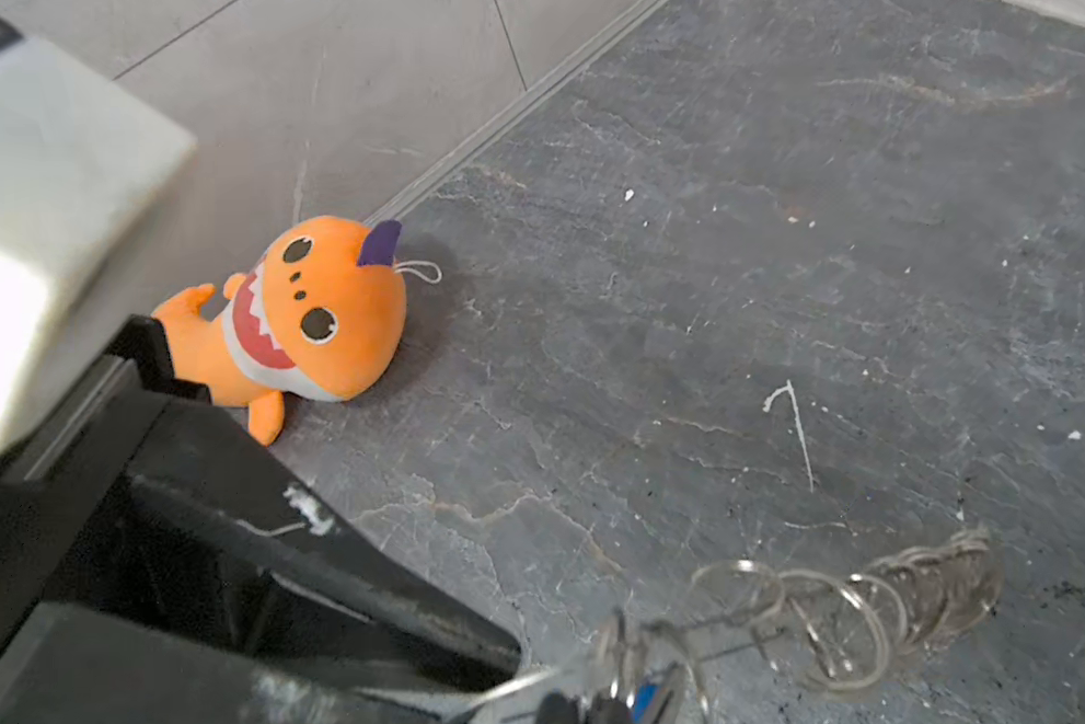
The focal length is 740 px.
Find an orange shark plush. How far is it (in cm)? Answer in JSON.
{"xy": [302, 333], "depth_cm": 48.3}
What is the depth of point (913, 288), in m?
0.48
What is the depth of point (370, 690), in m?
0.15
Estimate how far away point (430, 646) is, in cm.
14.1
